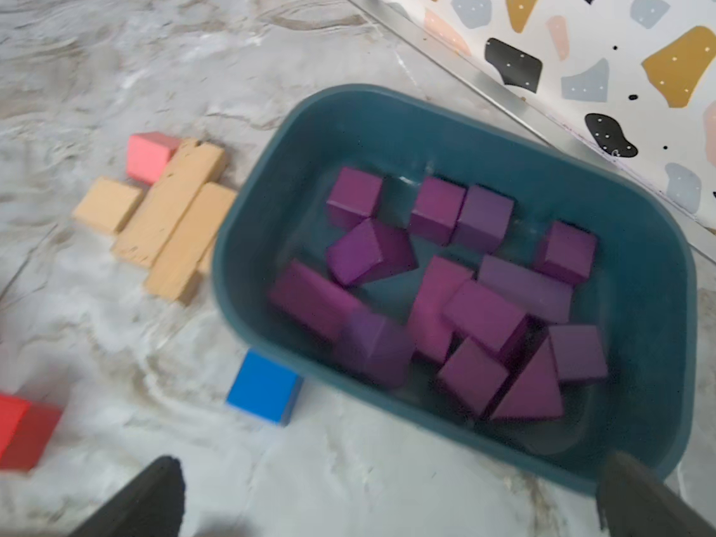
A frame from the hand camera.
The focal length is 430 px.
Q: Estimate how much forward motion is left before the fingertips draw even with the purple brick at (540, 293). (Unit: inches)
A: 6.4
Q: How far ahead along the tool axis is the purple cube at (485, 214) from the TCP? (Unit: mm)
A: 188
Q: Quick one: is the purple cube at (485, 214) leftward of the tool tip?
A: no
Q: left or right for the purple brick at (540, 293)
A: right
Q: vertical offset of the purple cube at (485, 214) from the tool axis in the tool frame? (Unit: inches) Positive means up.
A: -1.0
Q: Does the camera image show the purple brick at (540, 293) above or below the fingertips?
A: above
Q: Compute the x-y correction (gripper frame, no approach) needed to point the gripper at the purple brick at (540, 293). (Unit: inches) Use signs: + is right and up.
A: 3.5, -2.5
